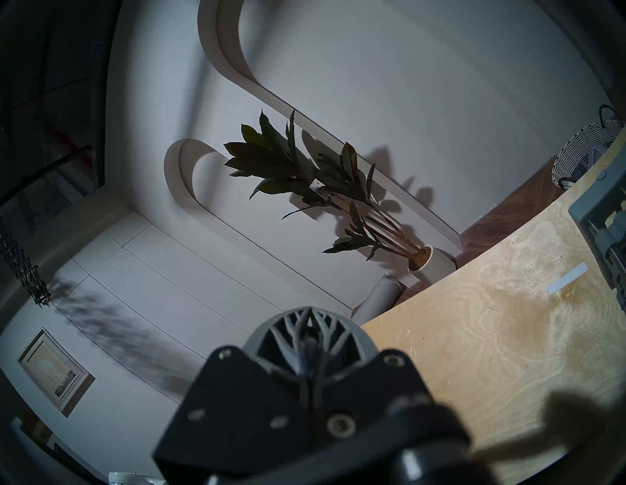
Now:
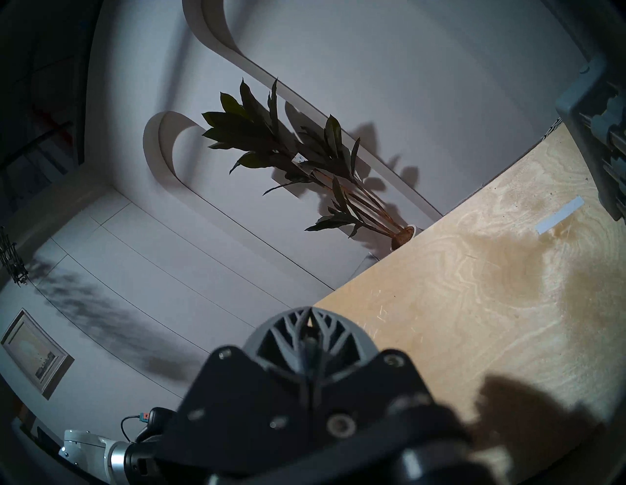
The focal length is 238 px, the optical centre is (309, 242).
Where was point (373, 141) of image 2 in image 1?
[387, 164]
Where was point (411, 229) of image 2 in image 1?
[428, 249]
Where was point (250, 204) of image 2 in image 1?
[267, 225]
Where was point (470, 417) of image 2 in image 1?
[487, 445]
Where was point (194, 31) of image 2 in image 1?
[212, 62]
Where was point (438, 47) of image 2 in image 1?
[449, 70]
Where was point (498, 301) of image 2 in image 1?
[513, 352]
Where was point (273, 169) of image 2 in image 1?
[291, 194]
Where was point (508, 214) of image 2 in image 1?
[523, 271]
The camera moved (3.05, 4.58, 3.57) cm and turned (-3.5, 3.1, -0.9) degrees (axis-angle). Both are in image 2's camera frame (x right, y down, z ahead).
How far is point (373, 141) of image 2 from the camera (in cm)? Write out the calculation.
Same point in image 1: (387, 164)
Lens distortion: small
Without the rotation = (387, 164) rotated by (3.5, -3.1, 0.9) degrees = (376, 150)
Disparity in y = 150 - 141 = 9 px, too small to triangulate
Depth by eye: about 144.8 cm
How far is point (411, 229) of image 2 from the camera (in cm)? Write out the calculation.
Same point in image 1: (428, 249)
Lens distortion: small
Without the rotation = (428, 249) rotated by (3.5, -3.1, 0.9) degrees = (412, 236)
Disparity in y = 236 - 229 = 7 px, too small to triangulate
Depth by eye: about 145.2 cm
